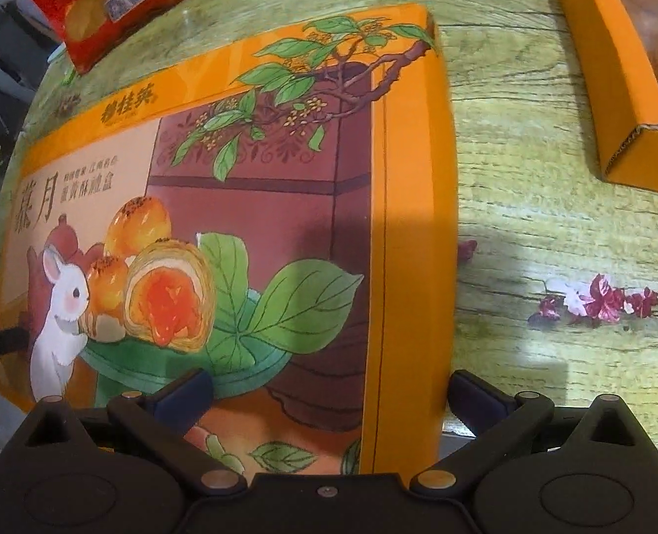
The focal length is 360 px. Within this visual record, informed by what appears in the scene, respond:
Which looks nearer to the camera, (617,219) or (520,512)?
(520,512)

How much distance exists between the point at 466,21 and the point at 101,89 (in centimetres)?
35.6

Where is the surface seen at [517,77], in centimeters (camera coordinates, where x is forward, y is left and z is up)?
(17.3, -10.8, 11.1)

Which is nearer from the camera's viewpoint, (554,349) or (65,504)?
(65,504)

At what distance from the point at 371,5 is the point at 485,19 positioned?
0.082 m

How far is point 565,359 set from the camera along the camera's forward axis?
0.478 ft

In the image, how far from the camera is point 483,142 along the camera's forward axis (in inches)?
6.88

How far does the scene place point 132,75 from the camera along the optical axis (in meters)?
0.292

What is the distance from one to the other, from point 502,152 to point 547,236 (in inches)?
1.94

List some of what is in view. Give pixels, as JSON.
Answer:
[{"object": "open orange tray", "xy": [624, 101]}]

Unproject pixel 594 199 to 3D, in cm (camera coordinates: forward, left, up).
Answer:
(15.1, -13.5, 3.6)

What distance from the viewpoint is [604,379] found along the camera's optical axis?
0.448 feet

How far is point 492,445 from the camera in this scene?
6.4cm

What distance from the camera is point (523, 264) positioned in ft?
0.525

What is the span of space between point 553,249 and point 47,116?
1.831 ft

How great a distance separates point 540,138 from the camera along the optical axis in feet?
0.541

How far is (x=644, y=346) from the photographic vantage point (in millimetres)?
131

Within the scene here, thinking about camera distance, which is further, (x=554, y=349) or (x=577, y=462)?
(x=554, y=349)
